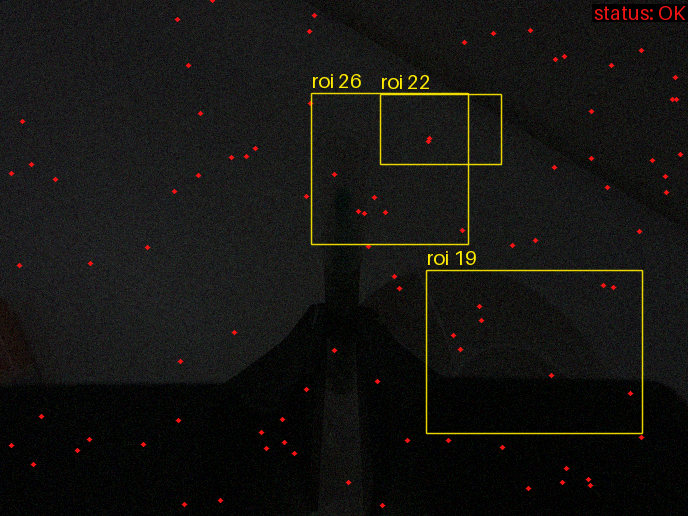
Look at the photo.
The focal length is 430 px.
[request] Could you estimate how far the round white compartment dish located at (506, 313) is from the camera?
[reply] 212 millimeters
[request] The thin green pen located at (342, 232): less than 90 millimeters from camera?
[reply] nope
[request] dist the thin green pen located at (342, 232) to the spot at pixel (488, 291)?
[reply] 121 millimeters
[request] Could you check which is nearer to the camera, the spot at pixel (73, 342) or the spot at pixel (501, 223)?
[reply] the spot at pixel (73, 342)
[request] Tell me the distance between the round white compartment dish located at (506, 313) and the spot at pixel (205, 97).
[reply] 264 millimeters
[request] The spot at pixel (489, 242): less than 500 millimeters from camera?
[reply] yep
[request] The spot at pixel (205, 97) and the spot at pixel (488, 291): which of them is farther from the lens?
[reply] the spot at pixel (205, 97)
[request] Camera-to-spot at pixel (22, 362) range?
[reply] 212 millimeters
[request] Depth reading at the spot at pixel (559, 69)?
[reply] 342 millimeters
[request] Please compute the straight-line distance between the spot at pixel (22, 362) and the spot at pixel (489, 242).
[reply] 311 millimeters
